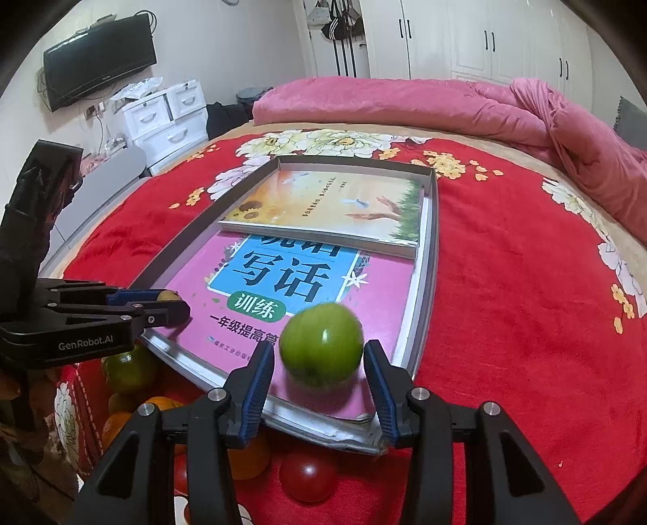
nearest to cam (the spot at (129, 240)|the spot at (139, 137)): spot at (129, 240)
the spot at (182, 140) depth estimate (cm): 113.1
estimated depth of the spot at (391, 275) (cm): 18.9
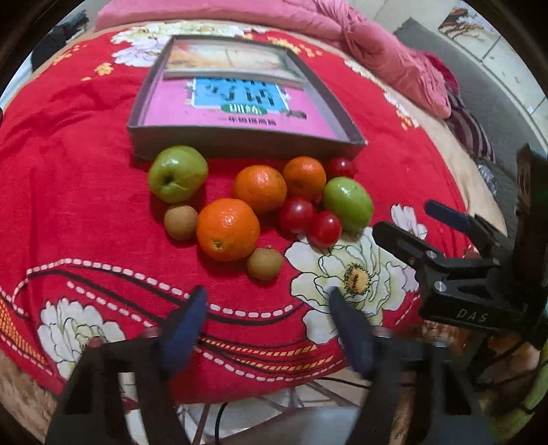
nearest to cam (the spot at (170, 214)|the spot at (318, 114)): spot at (170, 214)
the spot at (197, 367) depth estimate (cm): 11.7
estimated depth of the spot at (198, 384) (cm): 11.5
